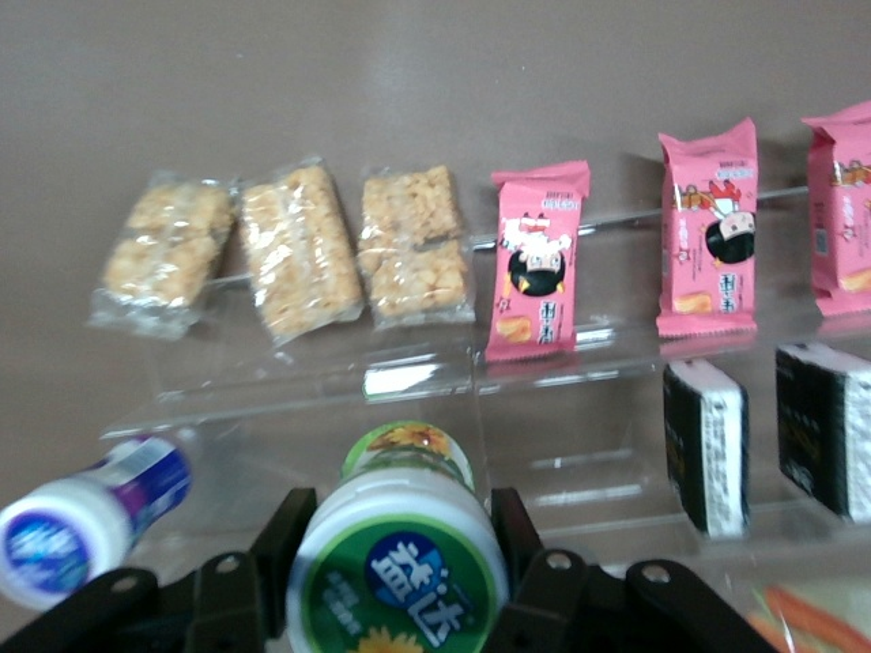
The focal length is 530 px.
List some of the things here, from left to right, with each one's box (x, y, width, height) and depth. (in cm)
1. pink snack packet: [484, 161, 107, 201], 30.7 cm
2. pink snack packet: [657, 118, 101, 219], 29.8 cm
3. pink snack packet: [803, 101, 68, 215], 29.4 cm

